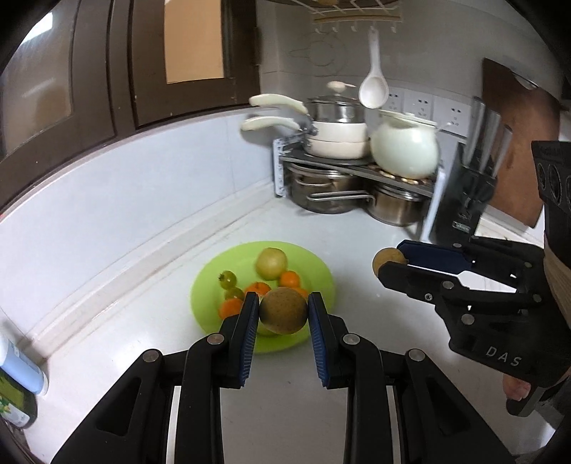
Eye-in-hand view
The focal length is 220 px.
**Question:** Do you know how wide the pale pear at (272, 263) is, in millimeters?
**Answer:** 50 millimeters

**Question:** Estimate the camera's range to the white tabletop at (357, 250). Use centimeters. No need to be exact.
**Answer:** 41 centimeters

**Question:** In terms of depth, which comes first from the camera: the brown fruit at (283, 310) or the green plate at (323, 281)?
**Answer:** the brown fruit

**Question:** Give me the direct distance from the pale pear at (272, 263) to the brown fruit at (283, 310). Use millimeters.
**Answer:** 223 millimeters

